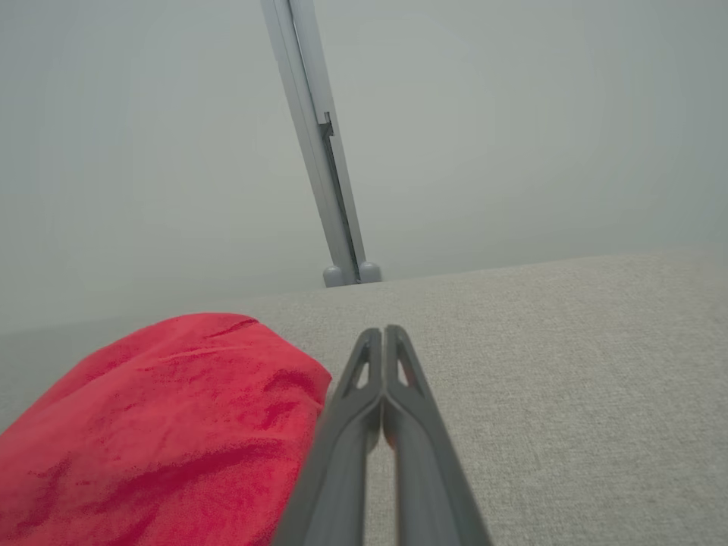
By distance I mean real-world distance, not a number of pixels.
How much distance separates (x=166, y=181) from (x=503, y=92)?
575 millimetres

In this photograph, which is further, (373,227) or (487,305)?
(373,227)

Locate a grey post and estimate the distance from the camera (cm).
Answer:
[318, 152], 63.7 cm

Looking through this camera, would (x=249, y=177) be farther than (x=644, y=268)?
Yes

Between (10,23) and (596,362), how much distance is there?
889mm

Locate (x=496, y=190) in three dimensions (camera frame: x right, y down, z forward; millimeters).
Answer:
(219, -136, 624)

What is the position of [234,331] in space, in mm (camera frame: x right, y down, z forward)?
(-76, 35, 220)

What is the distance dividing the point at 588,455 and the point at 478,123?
1.699 ft

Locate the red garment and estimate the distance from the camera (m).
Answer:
(155,425), 0.167 m

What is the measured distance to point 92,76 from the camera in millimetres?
608

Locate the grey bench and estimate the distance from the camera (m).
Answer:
[610, 364], 0.230 m

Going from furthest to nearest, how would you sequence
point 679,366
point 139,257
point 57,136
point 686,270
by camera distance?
point 139,257, point 57,136, point 686,270, point 679,366

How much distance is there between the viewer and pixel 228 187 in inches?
26.51

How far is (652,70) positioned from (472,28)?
0.260 m

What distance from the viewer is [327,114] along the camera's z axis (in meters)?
0.606

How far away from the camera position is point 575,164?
0.589 m

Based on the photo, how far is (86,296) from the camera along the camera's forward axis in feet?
2.683

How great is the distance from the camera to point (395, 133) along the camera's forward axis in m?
0.603

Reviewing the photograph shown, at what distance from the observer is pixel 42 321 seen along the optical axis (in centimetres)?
86.5

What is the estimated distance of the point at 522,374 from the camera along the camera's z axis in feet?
0.771
